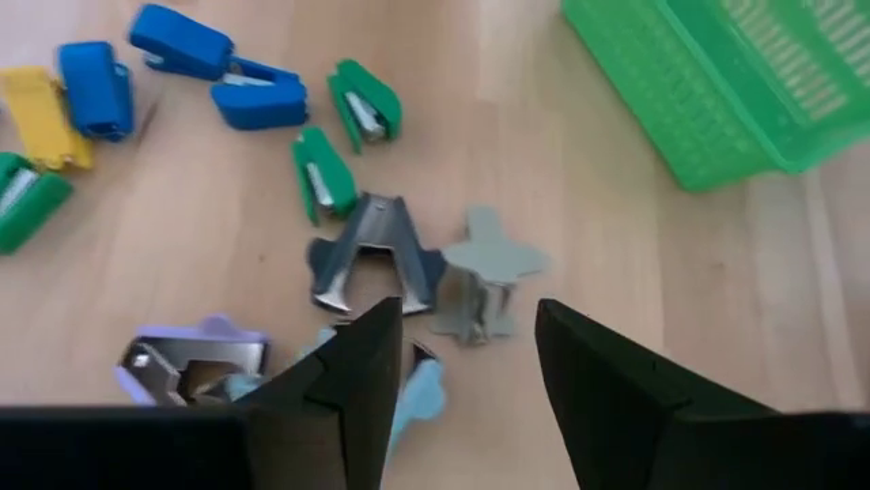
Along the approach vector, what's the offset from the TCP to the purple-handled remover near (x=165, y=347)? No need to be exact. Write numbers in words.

three centimetres

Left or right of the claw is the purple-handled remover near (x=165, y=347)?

left

